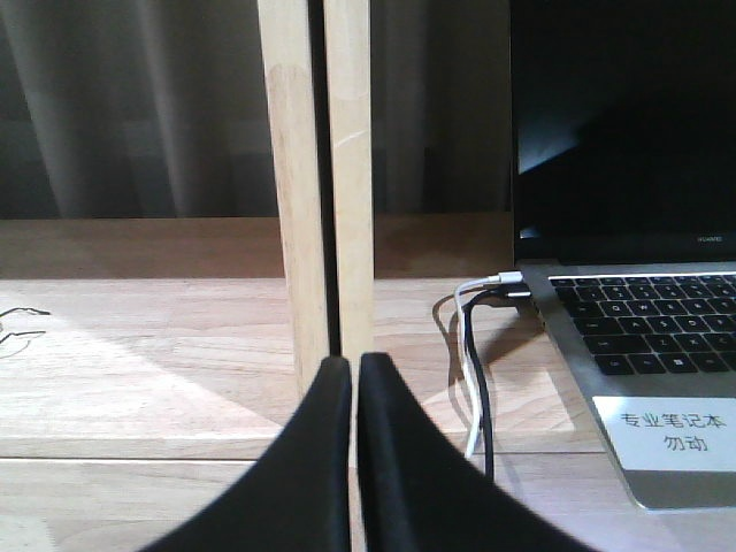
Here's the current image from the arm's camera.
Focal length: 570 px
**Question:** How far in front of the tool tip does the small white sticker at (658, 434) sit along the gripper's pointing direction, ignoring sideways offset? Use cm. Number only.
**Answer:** 14.4

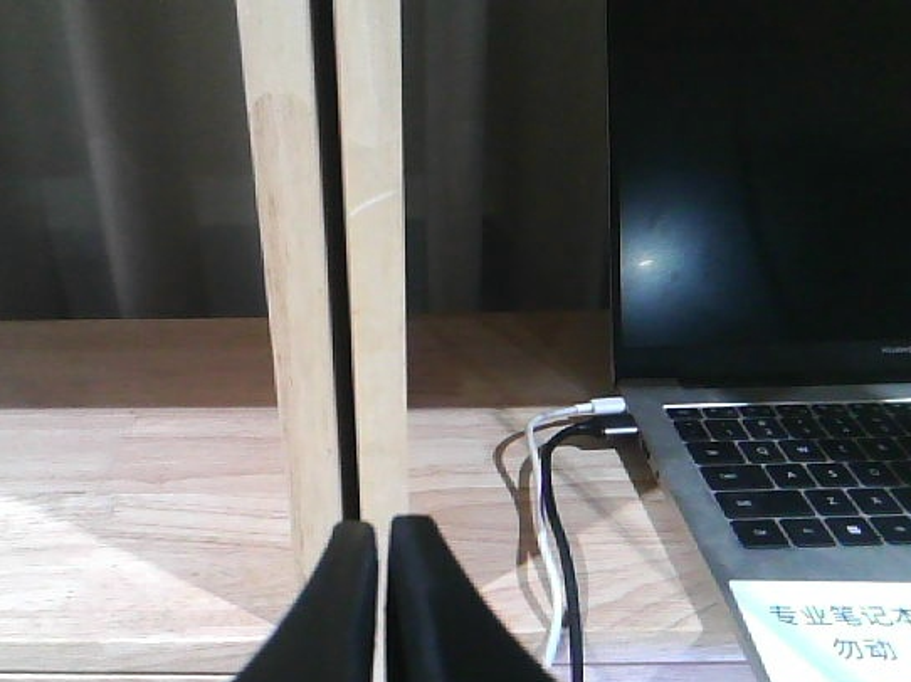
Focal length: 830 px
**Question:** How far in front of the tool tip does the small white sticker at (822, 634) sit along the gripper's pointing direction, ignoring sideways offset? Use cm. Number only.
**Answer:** 14.4

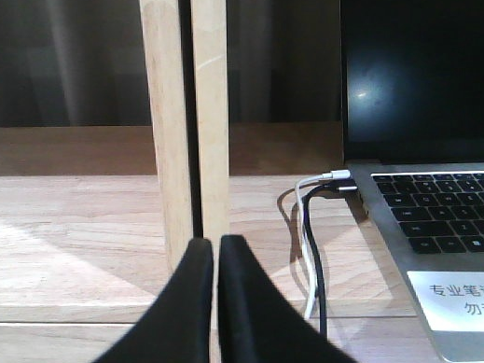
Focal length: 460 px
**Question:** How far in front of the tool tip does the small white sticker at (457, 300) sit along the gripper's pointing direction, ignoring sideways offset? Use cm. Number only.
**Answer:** 14.4

